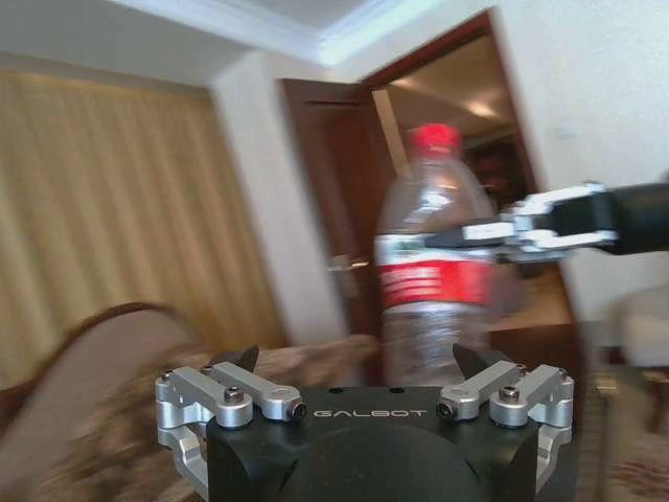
Operator: Is the surface at (630, 153) in excess of 3ft from the lens? (Y/N)
Robot: Y.
Operator: what's the gap in depth from the surface at (367, 276) to the surface at (240, 251)
Reply in plain English.
Robot: 1.8ft, approximately.
Operator: What is the distance between the surface at (467, 48) and the surface at (454, 60), measured point to point? Reply in plain English.
Robot: Around 0.3ft, point to point.
Operator: Check whether the distance from the camera to the surface at (454, 60) is below 14ft. (Y/N)
Robot: Y.
Operator: Give me the depth of the surface at (356, 182). Reply in plain English.
Robot: Roughly 8.2ft from the viewpoint.
Operator: how far apart the surface at (240, 251) and the surface at (356, 182)
Reply in plain English.
Robot: 3.4ft or so.
Operator: How far off is the surface at (586, 300) from whoever took this picture? Reply in plain English.
Robot: 7.4ft from the camera.
Operator: How far from the camera would you say the surface at (467, 48) is? Reply in plain English.
Robot: 7.9ft from the camera.
